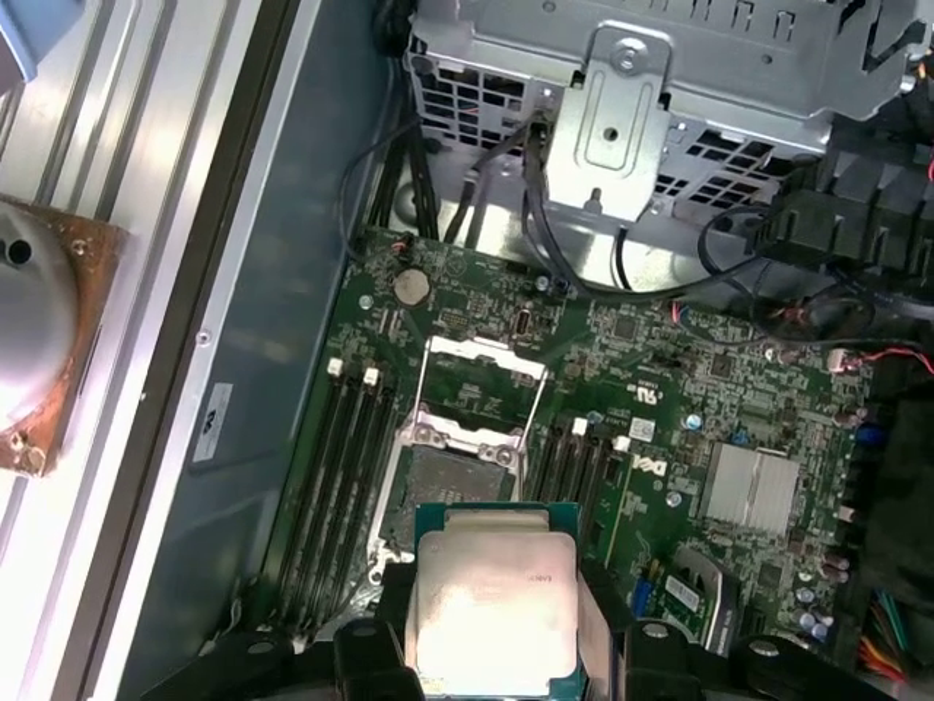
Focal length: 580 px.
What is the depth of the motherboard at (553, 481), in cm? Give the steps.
Real size ≈ 30.3 cm
Edges: (306, 419), (836, 553)
Size in the image = √((836 − 306)² + (553 − 419)²) = 547 px
Depth = focal length × real size ÷ size in the image = 580 × 30.3 ÷ 547 = 32.1 cm
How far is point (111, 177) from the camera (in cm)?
36.0
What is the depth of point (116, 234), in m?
0.347
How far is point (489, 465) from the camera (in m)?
0.318
